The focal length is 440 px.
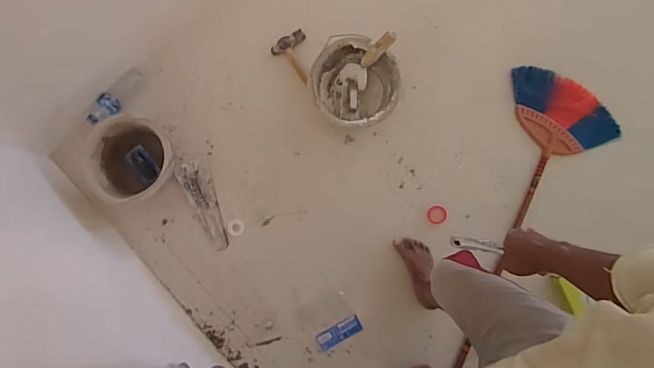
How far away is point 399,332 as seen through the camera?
1334mm

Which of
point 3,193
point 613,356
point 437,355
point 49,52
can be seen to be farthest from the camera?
point 437,355

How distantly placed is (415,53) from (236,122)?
60.4 centimetres

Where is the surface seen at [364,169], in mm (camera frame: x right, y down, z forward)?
(117, -46, 1390)

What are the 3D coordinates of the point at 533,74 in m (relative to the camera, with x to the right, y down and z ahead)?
(0.626, -0.331, 1.350)

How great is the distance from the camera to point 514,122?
136.4 centimetres

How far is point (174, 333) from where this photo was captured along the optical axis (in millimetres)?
1218

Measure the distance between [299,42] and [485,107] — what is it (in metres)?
0.615

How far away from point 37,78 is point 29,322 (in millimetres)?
522

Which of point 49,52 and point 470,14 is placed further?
point 470,14

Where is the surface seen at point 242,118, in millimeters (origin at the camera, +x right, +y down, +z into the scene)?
(-267, -208, 1408)

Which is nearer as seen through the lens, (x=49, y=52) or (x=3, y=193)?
(x=3, y=193)

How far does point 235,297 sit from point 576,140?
1.149 meters

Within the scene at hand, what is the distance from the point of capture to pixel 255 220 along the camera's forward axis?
4.571 ft

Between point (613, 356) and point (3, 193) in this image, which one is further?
point (3, 193)

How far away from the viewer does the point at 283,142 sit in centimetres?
140.2

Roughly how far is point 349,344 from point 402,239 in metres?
0.353

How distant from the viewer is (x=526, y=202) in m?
1.326

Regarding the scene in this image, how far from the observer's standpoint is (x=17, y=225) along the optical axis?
932 millimetres

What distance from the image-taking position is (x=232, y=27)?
4.432 ft

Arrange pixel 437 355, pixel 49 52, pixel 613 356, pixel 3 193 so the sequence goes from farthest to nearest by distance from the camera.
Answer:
1. pixel 437 355
2. pixel 49 52
3. pixel 3 193
4. pixel 613 356

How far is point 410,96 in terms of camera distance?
138.1 cm

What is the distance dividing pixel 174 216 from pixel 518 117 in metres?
1.115
